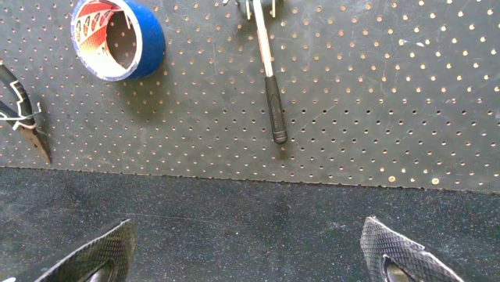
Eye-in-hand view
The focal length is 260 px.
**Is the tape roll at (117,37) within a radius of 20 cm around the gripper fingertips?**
No.

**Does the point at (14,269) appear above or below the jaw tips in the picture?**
Below.

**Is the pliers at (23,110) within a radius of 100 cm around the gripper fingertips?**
Yes.

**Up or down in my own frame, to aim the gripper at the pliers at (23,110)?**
Down.

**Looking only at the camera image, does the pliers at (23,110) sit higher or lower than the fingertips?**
Higher.

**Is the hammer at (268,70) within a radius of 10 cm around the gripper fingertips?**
No.

